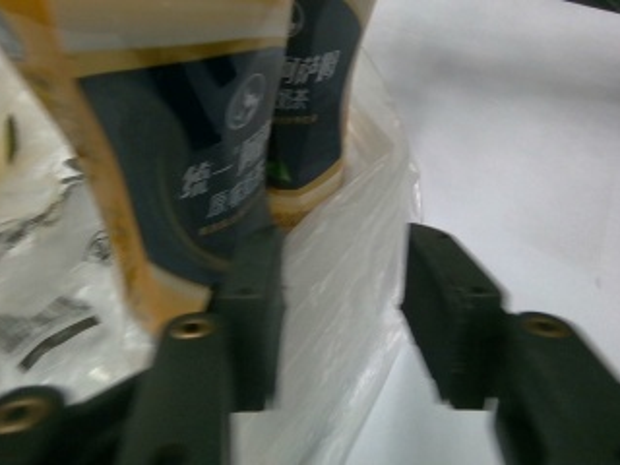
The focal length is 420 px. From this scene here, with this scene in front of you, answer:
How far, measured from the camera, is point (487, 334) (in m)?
0.074

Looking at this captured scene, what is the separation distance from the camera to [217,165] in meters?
0.103

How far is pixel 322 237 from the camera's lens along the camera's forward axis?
18.4 centimetres

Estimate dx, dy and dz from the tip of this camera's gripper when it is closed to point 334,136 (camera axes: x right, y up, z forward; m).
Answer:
(0.001, 0.043, 0.042)

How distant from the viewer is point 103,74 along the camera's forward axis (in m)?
0.075

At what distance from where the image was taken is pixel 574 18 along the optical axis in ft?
1.224

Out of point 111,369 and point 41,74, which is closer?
point 41,74

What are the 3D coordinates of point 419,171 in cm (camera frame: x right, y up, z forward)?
(5.9, 3.3, 22.6)

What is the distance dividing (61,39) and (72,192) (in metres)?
0.141

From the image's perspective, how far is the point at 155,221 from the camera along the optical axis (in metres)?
0.106

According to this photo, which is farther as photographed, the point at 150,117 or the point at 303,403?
the point at 303,403

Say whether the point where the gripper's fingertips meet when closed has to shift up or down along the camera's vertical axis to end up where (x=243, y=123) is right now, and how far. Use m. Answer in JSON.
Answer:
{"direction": "up", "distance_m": 0.034}

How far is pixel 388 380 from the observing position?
154 mm

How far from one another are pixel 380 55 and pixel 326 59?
197 mm

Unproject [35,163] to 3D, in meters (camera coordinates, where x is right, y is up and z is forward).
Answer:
(-0.134, 0.034, 0.202)

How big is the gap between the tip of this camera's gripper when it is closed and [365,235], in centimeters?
7.8

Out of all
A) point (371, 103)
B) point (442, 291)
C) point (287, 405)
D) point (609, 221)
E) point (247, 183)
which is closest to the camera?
point (442, 291)

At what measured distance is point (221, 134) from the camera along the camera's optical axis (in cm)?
9.8

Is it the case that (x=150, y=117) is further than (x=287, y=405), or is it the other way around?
(x=287, y=405)

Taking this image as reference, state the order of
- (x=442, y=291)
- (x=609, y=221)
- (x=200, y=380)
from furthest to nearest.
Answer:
1. (x=609, y=221)
2. (x=442, y=291)
3. (x=200, y=380)

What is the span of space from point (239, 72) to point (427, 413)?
12.7cm

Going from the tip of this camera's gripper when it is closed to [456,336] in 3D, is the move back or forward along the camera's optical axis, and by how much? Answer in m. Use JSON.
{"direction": "back", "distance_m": 0.040}

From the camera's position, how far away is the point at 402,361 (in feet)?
0.521

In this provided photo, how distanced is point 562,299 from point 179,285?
0.530 feet

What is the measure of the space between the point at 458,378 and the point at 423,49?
0.294 meters

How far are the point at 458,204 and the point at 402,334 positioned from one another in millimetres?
82

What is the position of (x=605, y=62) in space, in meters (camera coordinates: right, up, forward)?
(0.229, 0.131, 0.326)
